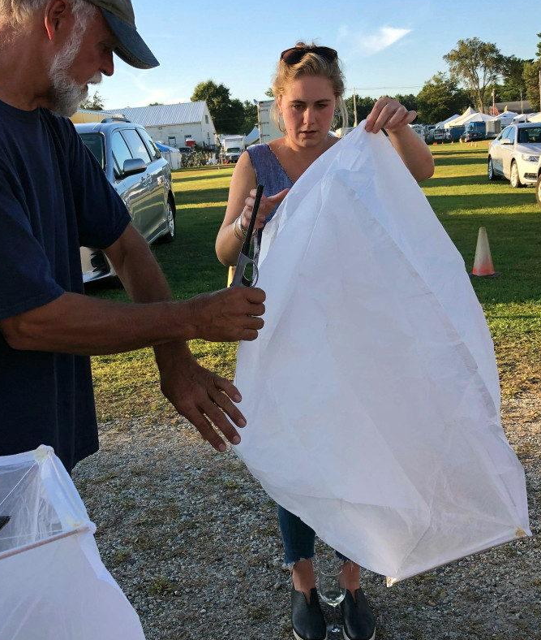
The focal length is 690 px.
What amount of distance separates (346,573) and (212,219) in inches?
503

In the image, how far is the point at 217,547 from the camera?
9.94 feet

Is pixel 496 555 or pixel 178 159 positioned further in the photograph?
pixel 178 159

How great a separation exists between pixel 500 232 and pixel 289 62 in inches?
360

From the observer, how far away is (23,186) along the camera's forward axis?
166cm

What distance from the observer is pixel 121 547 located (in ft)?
10.1

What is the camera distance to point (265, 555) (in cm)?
296

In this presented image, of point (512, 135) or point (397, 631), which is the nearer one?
point (397, 631)

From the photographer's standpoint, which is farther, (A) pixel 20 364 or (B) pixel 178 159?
(B) pixel 178 159

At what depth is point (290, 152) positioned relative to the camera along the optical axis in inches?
96.7

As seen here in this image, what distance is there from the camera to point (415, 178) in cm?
226

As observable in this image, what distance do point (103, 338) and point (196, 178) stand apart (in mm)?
32700

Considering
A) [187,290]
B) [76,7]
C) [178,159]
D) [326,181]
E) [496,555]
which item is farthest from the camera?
[178,159]

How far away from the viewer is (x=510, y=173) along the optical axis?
17680 millimetres

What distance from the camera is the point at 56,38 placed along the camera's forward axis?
162 cm

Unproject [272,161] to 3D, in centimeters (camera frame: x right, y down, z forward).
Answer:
(1, -56, 243)

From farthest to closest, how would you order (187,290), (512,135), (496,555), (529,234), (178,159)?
(178,159) → (512,135) → (529,234) → (187,290) → (496,555)

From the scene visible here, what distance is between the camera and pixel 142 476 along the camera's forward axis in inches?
148

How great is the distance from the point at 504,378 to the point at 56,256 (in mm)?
3754

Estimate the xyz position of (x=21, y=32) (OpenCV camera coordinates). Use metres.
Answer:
(-0.59, -0.67, 1.61)

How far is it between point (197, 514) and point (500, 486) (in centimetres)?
192

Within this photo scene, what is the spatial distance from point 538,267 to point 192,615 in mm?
6851

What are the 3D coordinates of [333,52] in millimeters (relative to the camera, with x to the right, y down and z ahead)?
(221, -938, 2432)
